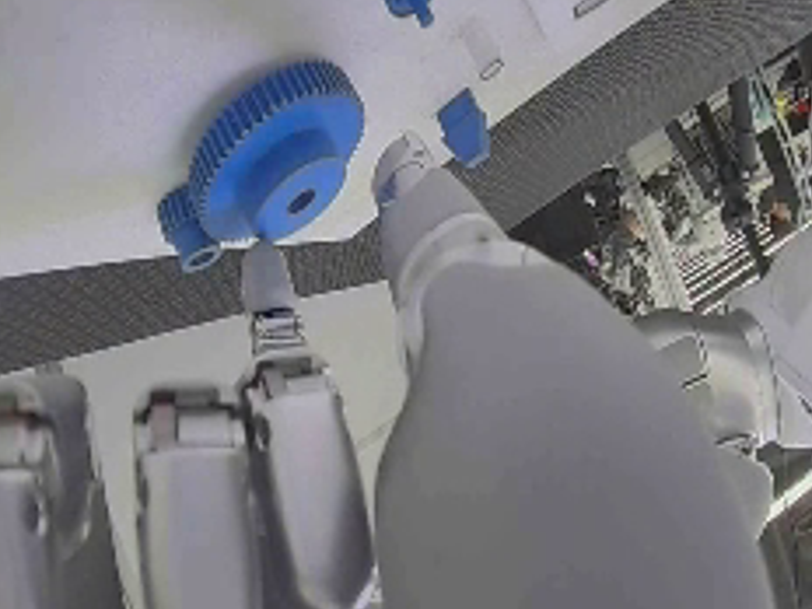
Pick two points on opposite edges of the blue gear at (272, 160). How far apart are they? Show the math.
Actual size: about 5.6 cm
Edge pixels: (207, 226), (348, 85)
Size in the image = sqrt((348 - 207)^2 + (226 - 85)^2) = 199 px
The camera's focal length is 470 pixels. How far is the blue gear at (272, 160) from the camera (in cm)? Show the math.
Depth = focal length * actual size / size in the image = 470 * 5.6 / 199 = 13.2 cm
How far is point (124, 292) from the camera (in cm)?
21.5
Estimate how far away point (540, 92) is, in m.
0.24
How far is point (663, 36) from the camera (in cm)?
24.2
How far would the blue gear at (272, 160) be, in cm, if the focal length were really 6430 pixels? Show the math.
Depth = focal length * actual size / size in the image = 6430 * 5.6 / 199 = 180.9 cm
